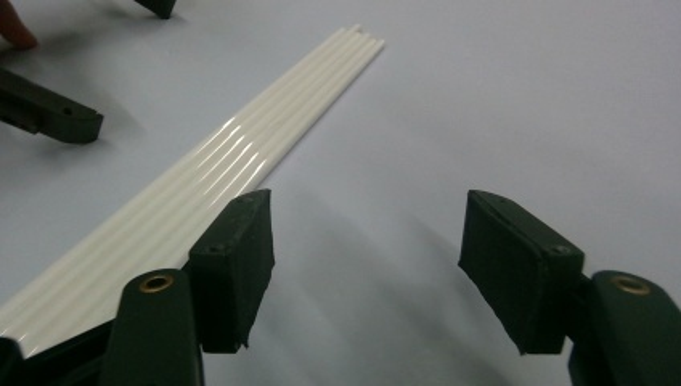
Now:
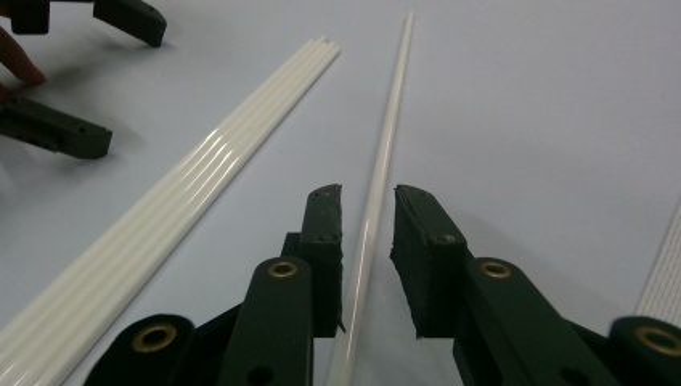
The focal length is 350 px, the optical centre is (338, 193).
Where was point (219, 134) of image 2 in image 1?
[228, 130]
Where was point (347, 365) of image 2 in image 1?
out of view
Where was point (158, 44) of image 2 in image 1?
[167, 15]
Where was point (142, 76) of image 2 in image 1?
[146, 51]
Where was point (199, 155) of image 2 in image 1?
[204, 153]
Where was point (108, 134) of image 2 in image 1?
[98, 117]
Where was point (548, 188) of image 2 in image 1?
[620, 242]
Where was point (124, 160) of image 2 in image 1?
[116, 148]
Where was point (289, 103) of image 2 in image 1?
[313, 101]
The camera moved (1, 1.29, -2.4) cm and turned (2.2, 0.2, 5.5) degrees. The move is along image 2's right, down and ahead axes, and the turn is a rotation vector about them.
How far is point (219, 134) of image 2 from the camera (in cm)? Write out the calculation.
Same point in image 1: (228, 130)
Lens distortion: small
Without the rotation = (228, 130) rotated by (-2.2, -0.2, -5.5) degrees = (222, 155)
Parallax in y = 155 - 134 = 21 px
Pixels from centre = 155 - 193 = -38 px
Depth = (focal length * move down - pixels from centre * move ahead) / parallax = (350 * 1.29 - (-38) * (-2.4)) / 21 = (451.5 - 91.2) / 21 = 360.3 / 21 = 17.2 cm
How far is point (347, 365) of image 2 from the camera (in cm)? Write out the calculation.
Same point in image 1: out of view, so can't triangulate
Estimated depth ≈ 11.3 cm
